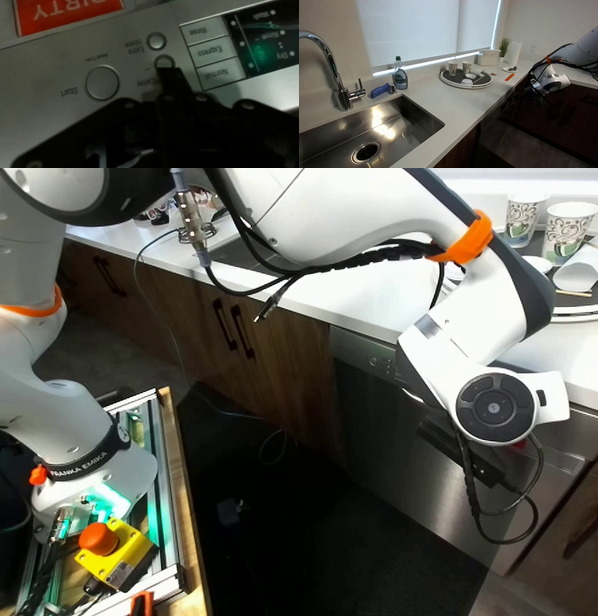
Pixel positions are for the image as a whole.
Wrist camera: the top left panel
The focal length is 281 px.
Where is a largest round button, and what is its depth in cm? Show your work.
Position in the image: (102, 82)
Endpoints: (84, 84), (119, 82)
Span in pixels = √((119 - 84)² + (84 - 82)²) = 35 px
True span ≈ 2.2 cm
Distance = focal length · true span / span in pixels = 281 · 2.2 / 35 = 17.7 cm
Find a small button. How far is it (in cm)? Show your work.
Position in the image: (156, 41)
Endpoints: (146, 41), (166, 41)
Span in pixels = 166 - 146 = 20 px
True span ≈ 1.3 cm
Distance = focal length · true span / span in pixels = 281 · 1.3 / 20 = 18.3 cm
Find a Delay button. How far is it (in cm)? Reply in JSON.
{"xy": [164, 60], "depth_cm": 18.0}
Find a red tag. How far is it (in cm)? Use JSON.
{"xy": [68, 3], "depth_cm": 20.8}
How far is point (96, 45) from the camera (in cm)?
18.6
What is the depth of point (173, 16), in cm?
19.0
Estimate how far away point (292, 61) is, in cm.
17.9
